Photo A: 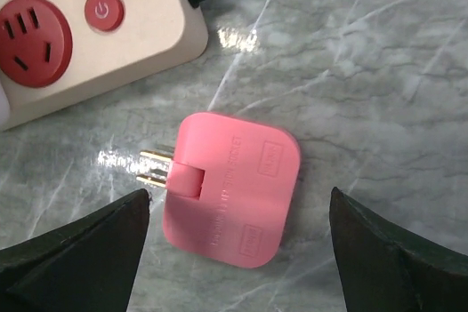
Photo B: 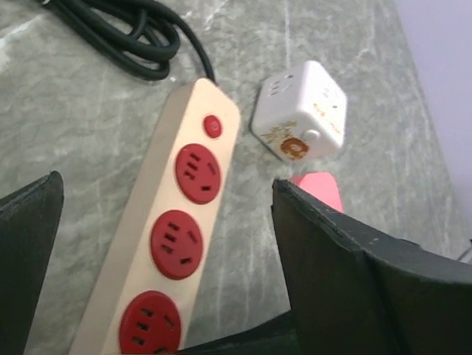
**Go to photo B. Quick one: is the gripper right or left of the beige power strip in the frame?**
right

